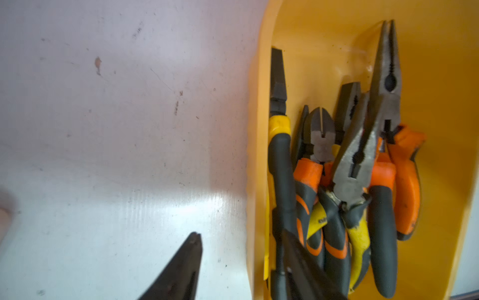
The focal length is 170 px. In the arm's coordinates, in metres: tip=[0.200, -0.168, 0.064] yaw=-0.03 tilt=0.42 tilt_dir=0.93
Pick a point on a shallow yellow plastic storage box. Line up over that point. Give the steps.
Shallow yellow plastic storage box: pixel (438, 41)
Going straight down, the gripper lands at: (224, 200)
Gap right in the image ~ 0.150 m
Gap up in the image ~ 0.118 m
Image right, in the arm's axes = (cos(yaw), sin(yaw)) = (cos(-0.03), sin(-0.03)) = (1.000, -0.030)
Image up, in the arm's axes = (-sin(yaw), cos(yaw)) = (0.030, 1.000)
Move = gap right * image right + gap up * image up = 0.150 * (1.000, -0.030) + 0.118 * (0.030, 1.000) = (0.154, 0.113) m
New position = tip + move = (0.200, -0.168) + (0.154, 0.113) = (0.354, -0.055) m
Distance to move = sqrt(0.154**2 + 0.113**2) = 0.191 m
Lined up already (within 0.02 m)? 0.191 >= 0.02, so no
